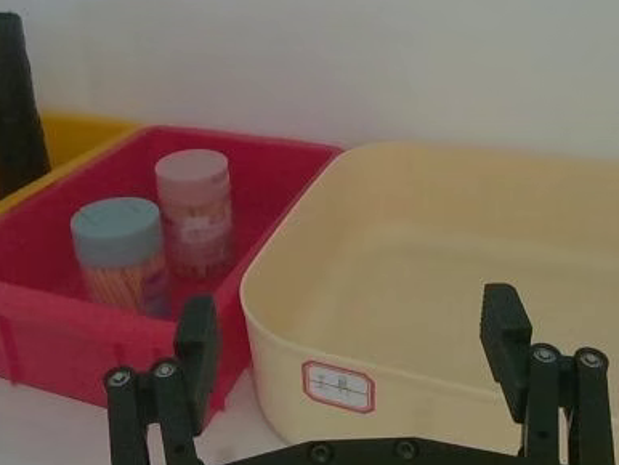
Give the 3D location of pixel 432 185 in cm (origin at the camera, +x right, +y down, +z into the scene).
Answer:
(9.2, -3.6, 46.9)

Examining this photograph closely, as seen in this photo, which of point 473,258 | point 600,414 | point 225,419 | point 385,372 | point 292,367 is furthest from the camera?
point 473,258

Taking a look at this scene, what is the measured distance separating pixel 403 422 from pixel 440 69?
27.3cm

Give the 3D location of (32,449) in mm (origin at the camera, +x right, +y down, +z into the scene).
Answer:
(-139, 108, 329)

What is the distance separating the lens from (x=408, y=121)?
47.7 centimetres

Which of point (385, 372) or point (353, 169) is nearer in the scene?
point (385, 372)

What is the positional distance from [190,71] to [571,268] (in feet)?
1.106

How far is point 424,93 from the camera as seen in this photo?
0.463 m

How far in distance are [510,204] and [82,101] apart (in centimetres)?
38.8

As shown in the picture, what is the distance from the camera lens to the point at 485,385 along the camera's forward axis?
1.194 ft

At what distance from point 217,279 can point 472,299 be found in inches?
6.83

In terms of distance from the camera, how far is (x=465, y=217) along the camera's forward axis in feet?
1.541

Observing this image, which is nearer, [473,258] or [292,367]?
[292,367]

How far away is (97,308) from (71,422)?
75mm

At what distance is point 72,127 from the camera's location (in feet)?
1.796

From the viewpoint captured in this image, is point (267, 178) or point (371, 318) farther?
point (267, 178)

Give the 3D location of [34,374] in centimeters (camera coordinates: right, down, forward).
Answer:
(-15.0, 7.7, 35.6)

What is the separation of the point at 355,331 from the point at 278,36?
9.21 inches

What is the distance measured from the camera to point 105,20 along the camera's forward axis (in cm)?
52.7

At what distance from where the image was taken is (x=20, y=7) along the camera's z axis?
551 millimetres

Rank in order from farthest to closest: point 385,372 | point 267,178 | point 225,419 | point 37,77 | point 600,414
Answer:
1. point 37,77
2. point 267,178
3. point 225,419
4. point 385,372
5. point 600,414

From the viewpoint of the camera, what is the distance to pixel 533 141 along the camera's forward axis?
0.450 meters

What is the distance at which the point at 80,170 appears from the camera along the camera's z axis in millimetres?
448
